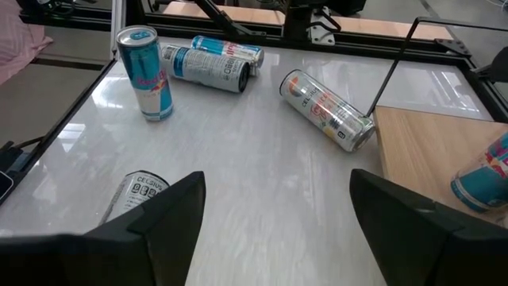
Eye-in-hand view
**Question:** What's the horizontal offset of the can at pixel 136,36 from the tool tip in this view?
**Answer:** left 16.1 centimeters

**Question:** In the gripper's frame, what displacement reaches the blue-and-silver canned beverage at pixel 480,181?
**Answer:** right 22.8 centimeters, down 7.8 centimeters and forward 14.0 centimeters

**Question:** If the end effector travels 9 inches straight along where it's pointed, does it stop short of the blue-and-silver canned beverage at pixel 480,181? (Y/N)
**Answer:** N

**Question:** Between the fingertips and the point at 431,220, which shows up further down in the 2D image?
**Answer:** the point at 431,220

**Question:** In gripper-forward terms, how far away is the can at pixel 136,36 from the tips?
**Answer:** 26.0 centimeters

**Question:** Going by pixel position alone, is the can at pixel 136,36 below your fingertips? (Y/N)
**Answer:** N

